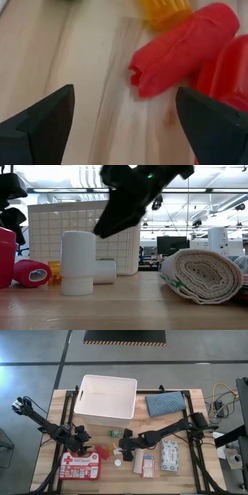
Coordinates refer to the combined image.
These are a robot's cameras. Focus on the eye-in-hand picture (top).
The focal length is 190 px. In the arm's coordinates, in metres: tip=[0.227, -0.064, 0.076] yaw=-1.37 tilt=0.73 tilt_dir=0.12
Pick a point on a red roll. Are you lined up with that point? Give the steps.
Red roll: at (184, 48)
Going straight down, the gripper lands at: (112, 111)
Gap right in the picture ≈ 0.059 m
Gap up in the picture ≈ 0.047 m
Picture right, in the arm's axes = (cos(yaw), sin(yaw)) = (cos(-1.37), sin(-1.37)) = (0.199, -0.980)
Picture up, in the arm's axes = (-sin(yaw), cos(yaw)) = (0.980, 0.199)
Move = gap right * picture right + gap up * picture up = 0.059 * (0.199, -0.980) + 0.047 * (0.980, 0.199) = (0.058, -0.048) m
Target = tip + move = (0.227, -0.064) + (0.058, -0.048) = (0.285, -0.112) m
Distance to move = sqrt(0.058^2 + (-0.048)^2) = 0.075 m
Lined up (within 0.02 m)? 0.075 >= 0.02, so no
